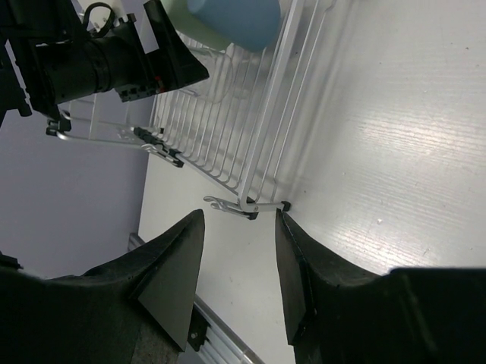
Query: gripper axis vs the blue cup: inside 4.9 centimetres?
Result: yes
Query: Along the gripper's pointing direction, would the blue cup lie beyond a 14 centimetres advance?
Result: yes
